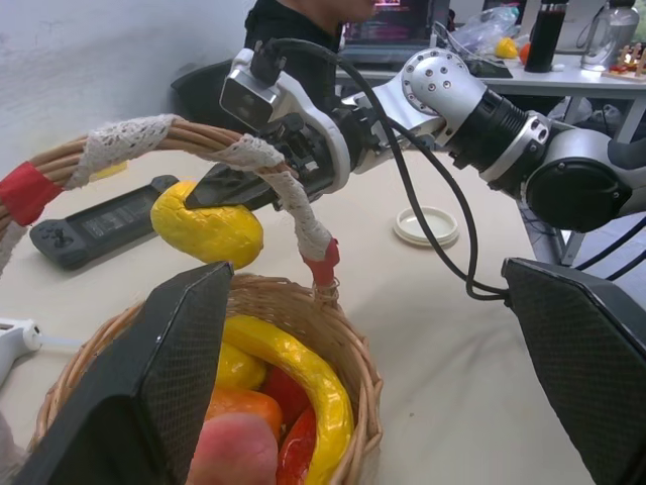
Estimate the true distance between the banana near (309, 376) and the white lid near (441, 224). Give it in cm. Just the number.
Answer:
32.8
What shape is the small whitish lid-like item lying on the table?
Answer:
Round
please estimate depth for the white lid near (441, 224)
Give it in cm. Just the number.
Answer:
52.3
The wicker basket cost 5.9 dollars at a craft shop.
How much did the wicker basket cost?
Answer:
5.9 dollars
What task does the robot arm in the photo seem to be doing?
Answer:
It seems to be moving a piece of fake fruit into or out of a basket.
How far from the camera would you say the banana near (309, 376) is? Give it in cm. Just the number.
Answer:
26.4
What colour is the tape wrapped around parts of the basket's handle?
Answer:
The tape is red.
